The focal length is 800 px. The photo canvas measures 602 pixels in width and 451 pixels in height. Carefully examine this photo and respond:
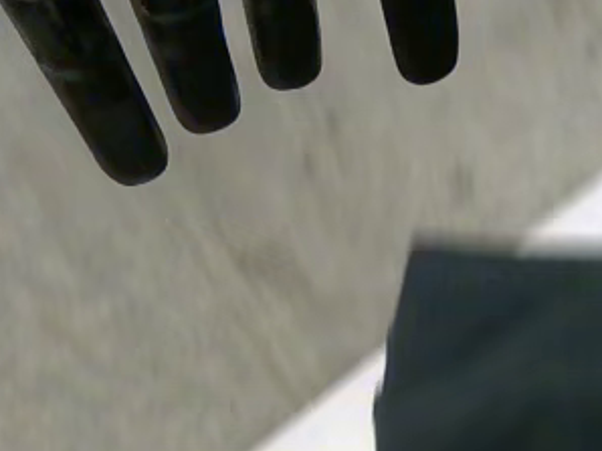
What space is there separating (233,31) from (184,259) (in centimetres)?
16.8

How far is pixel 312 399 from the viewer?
1.946 feet

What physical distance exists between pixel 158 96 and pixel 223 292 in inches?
5.51

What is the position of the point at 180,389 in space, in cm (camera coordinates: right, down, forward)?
(-8.2, 11.4, 55.8)

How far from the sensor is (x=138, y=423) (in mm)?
545

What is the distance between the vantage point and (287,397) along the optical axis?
1.924 feet

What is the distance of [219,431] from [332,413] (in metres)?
0.08

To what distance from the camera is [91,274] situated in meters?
0.55

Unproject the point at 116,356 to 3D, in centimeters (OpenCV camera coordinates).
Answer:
(-12.1, 8.8, 54.5)

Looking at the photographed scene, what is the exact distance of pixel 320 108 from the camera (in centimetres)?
62.1

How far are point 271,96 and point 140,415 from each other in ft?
0.81

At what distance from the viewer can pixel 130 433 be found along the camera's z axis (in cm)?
54.2

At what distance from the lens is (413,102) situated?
654 millimetres

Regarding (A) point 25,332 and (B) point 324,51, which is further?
(B) point 324,51

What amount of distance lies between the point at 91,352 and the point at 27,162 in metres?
0.13

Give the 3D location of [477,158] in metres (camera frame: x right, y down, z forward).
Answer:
(0.150, -0.057, 0.673)

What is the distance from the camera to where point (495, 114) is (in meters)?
0.68

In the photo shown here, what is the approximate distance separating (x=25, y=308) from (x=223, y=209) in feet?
0.48

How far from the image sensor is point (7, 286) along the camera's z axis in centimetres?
52.6

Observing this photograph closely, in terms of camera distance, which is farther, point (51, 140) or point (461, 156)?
point (461, 156)

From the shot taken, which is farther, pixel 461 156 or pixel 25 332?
pixel 461 156
